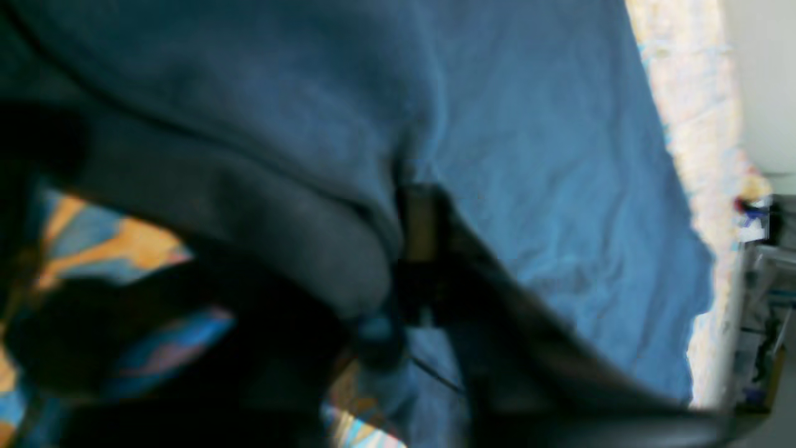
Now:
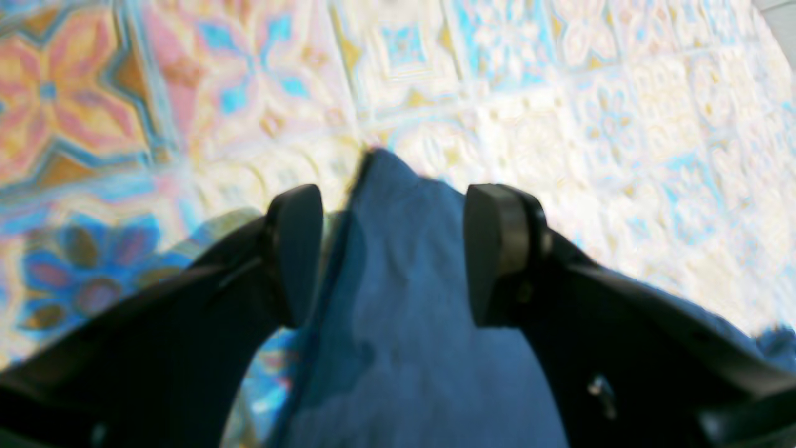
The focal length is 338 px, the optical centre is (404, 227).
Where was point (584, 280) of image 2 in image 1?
on the gripper
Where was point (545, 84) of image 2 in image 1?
out of view
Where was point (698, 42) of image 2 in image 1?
out of view
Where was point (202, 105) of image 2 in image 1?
out of view
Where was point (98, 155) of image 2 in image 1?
out of view
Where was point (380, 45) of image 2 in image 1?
out of view
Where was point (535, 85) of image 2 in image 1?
out of view
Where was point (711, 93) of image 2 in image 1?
out of view
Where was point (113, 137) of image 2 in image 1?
out of view
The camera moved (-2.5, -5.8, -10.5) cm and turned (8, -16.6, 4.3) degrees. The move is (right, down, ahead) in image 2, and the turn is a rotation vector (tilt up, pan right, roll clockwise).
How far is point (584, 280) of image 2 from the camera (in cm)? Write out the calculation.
Same point in image 1: it moves with the camera, so can't triangulate
Depth ≈ 6.8 cm
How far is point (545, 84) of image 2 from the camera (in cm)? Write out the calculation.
Same point in image 1: out of view, so can't triangulate
Depth ≈ 26.2 cm
